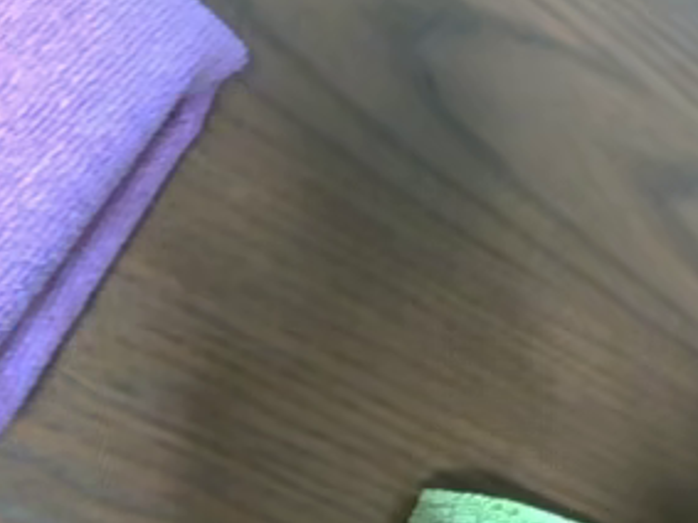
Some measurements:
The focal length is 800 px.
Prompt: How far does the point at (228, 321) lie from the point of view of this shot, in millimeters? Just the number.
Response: 220

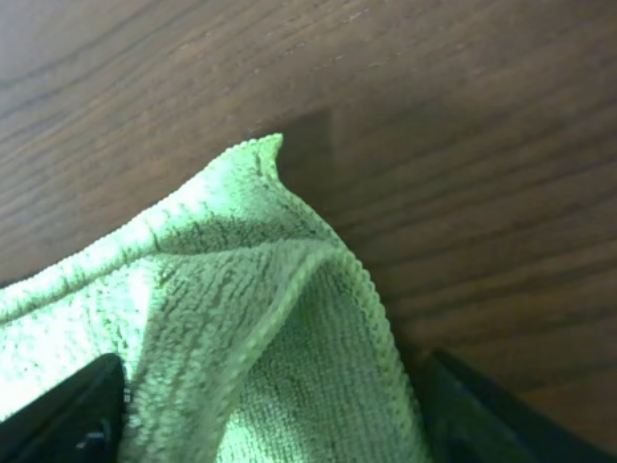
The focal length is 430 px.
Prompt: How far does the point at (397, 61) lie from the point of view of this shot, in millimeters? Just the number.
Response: 111

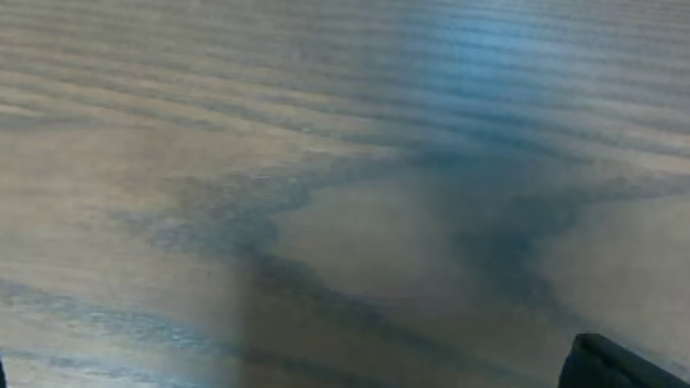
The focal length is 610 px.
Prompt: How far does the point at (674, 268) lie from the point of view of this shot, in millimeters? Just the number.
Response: 211

